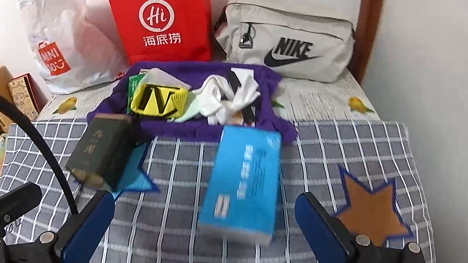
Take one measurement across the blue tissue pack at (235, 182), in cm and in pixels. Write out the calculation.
Physical size ≈ 8.6 cm
Opposite edges: (209, 177), (278, 191)
Apparent size = sqrt((278 - 209)^2 + (191 - 177)^2) = 70 px
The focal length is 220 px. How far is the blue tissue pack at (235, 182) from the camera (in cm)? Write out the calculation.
Distance = focal length * physical size / apparent size = 220 * 8.6 / 70 = 27.0 cm
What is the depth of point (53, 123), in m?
0.42
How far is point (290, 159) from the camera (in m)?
0.33
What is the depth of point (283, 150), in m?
0.34
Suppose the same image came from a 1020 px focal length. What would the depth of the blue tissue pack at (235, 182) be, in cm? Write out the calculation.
Distance = focal length * physical size / apparent size = 1020 * 8.6 / 70 = 125.3 cm
